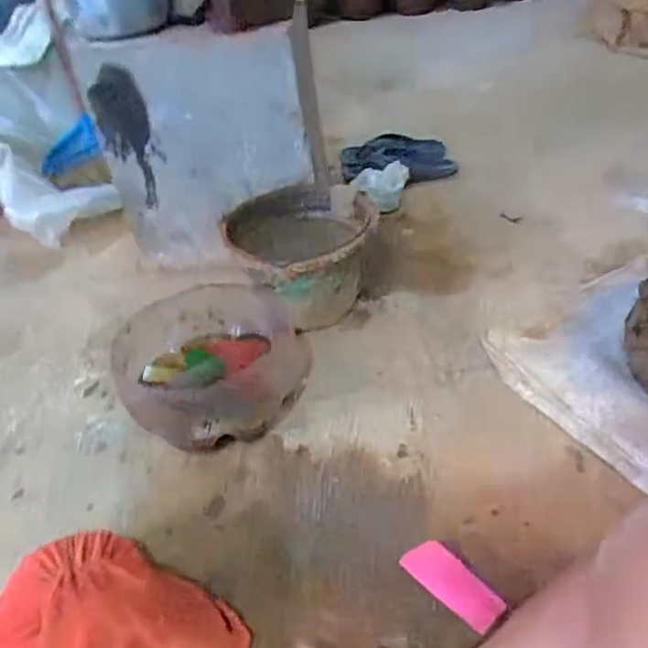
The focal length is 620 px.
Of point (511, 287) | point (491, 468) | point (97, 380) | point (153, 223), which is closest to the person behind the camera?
point (491, 468)

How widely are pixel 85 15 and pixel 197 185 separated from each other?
31.5 cm

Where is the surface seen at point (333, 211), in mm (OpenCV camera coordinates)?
(16, -190, 1052)

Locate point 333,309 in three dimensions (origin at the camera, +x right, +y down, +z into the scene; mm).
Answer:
(16, -23, 1006)

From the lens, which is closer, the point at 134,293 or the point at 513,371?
the point at 513,371

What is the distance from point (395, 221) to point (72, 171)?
30.02 inches

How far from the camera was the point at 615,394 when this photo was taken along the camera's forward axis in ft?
2.611

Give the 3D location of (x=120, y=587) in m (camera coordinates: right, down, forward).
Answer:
(-0.188, 0.243, 0.574)

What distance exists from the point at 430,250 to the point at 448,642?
0.694 m

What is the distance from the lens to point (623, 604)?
172 mm

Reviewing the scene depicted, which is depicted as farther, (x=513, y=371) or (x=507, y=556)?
(x=513, y=371)

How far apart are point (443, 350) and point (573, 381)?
0.181 metres

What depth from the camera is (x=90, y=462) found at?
86.1cm

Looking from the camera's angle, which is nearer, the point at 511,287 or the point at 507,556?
the point at 507,556

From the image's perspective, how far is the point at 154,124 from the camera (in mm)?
1044

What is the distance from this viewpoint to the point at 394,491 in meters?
0.745

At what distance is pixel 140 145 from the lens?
3.442 ft

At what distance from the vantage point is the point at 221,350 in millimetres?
954

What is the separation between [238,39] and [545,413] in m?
0.710

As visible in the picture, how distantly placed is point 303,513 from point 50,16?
139.2cm

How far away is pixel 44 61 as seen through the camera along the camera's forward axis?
1465 millimetres

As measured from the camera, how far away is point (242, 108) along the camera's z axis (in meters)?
1.018

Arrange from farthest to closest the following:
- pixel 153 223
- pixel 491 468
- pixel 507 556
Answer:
pixel 153 223 > pixel 491 468 > pixel 507 556
